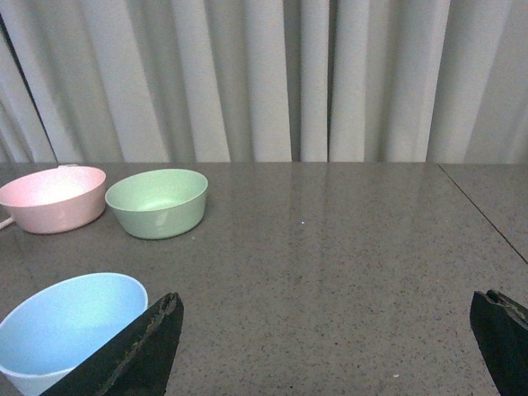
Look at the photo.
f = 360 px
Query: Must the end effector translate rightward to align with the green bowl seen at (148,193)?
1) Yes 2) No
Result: 2)
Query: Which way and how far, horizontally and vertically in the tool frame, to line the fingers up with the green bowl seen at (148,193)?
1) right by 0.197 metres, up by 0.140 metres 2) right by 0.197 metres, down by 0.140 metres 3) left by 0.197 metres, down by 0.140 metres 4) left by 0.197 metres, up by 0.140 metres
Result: 3)
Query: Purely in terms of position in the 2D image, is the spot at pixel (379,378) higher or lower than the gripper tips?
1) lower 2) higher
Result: 1)
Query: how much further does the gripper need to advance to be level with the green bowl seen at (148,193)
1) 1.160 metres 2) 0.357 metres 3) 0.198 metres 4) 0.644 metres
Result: 2)
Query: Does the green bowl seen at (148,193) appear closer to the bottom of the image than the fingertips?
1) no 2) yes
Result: 1)
